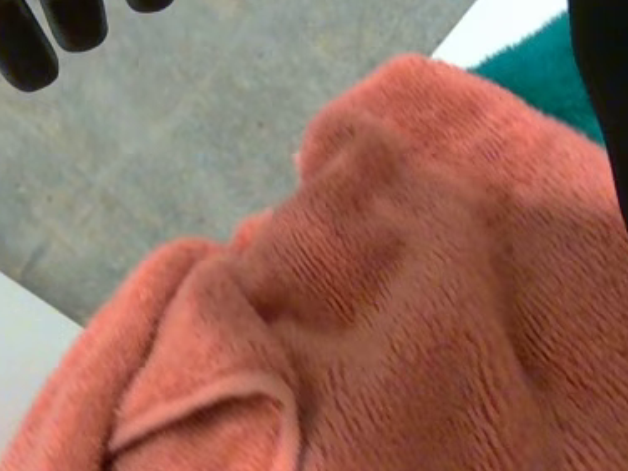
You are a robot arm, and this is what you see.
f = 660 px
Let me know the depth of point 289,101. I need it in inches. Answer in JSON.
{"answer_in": 19.5}
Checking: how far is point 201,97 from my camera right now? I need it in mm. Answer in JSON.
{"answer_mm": 480}
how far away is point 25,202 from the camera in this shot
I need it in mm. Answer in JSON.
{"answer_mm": 468}
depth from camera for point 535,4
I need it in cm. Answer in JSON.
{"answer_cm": 40.3}
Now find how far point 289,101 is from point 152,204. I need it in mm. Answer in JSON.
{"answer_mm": 130}
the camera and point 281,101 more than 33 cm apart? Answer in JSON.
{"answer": true}
